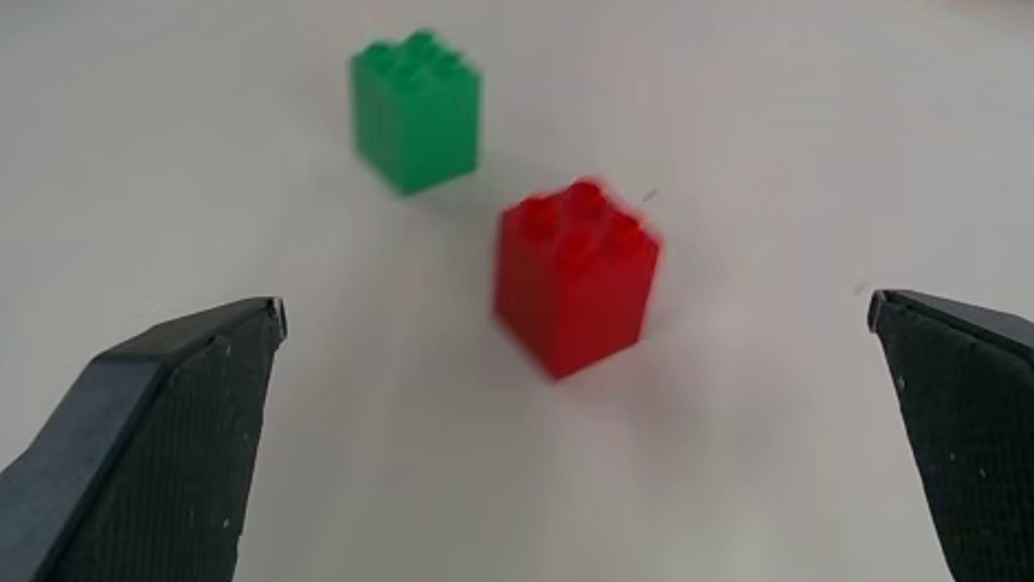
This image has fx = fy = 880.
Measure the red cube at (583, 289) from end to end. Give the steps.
Physical span ≈ 4.7 cm
Edges: (536, 195), (615, 352)
Span in the image = sqrt((615 - 536)^2 + (352 - 195)^2) = 176 px
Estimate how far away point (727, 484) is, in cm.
20.7
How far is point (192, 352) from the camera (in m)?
0.078
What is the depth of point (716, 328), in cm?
25.0
